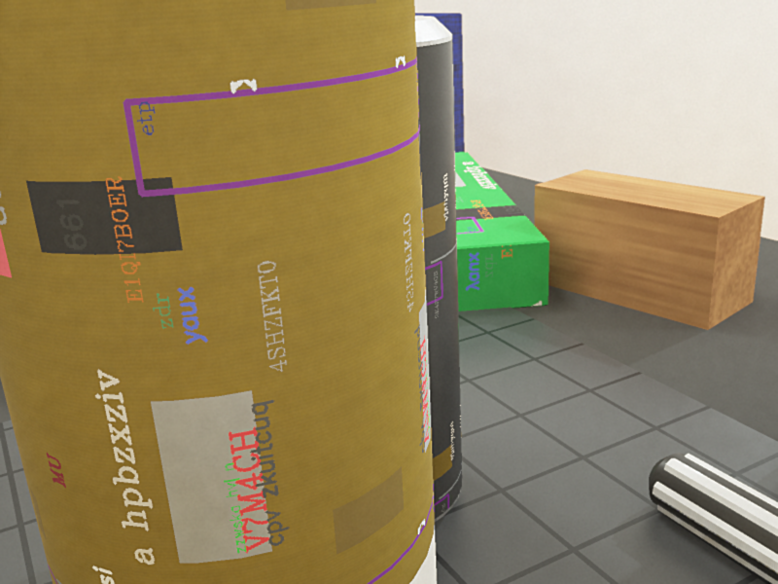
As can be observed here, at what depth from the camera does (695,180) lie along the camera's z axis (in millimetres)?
2450

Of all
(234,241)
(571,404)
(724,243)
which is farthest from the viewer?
(724,243)

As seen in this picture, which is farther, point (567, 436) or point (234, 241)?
point (567, 436)

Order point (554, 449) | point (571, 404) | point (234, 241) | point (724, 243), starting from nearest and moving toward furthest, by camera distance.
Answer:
point (234, 241), point (554, 449), point (571, 404), point (724, 243)

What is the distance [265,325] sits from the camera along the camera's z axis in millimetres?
111

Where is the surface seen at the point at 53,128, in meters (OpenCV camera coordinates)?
(-0.042, -0.020, 0.100)

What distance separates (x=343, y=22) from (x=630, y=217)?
0.269m

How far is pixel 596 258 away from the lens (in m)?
0.370

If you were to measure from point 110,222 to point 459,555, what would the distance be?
0.146m

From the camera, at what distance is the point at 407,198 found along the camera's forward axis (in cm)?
12.7

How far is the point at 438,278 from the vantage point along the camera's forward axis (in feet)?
0.649

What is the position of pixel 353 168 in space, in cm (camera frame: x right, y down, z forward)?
(-0.5, -1.7, 11.3)

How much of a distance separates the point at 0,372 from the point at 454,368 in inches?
4.59

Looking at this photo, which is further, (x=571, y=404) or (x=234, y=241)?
(x=571, y=404)

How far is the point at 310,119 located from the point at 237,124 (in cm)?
1.0

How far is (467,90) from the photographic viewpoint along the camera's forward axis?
2700 millimetres

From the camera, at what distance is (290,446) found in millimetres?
119

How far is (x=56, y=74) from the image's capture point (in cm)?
9.7

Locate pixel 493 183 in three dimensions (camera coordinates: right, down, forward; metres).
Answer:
(0.060, -0.063, 0.463)

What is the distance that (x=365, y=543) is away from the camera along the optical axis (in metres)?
0.133

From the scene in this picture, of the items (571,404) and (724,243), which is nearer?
(571,404)

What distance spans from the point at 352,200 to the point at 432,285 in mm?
85

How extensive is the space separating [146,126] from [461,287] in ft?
0.897
